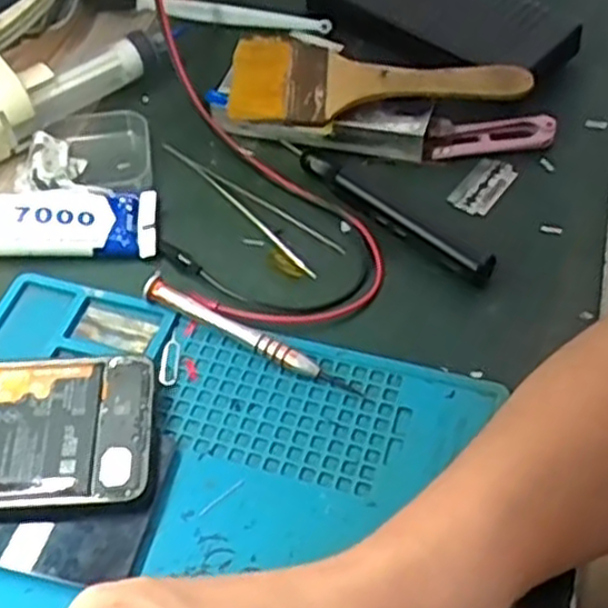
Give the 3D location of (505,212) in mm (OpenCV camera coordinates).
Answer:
(107, -48, 437)

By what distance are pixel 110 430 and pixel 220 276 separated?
0.340 feet

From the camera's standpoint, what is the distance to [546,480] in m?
0.25

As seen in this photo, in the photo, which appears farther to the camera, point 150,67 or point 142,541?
point 150,67

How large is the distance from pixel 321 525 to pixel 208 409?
0.249 ft

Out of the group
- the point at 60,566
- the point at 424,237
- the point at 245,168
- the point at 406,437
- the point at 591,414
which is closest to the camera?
the point at 591,414

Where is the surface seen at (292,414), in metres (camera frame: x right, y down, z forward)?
(-0.005, 0.049, 0.360)

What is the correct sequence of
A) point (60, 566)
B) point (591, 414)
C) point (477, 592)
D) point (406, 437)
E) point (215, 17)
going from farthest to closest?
point (215, 17) → point (406, 437) → point (60, 566) → point (591, 414) → point (477, 592)

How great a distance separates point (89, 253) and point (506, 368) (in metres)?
0.21

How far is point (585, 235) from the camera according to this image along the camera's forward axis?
0.42 meters

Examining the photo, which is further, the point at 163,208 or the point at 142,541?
the point at 163,208

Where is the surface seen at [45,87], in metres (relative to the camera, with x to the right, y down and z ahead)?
(-0.148, -0.124, 0.465)

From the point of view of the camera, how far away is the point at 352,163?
461 millimetres

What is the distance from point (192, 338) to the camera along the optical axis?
0.39 meters

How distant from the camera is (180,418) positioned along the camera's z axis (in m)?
0.36

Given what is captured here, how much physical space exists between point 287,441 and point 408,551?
13.6 centimetres

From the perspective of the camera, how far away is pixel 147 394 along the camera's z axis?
0.35m

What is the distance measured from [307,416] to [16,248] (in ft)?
0.58

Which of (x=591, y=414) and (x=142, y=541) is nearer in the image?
(x=591, y=414)

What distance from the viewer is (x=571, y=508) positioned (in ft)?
0.82

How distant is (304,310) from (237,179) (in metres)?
0.10

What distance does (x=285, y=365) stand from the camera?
0.37 meters

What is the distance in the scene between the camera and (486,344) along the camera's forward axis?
15.03 inches
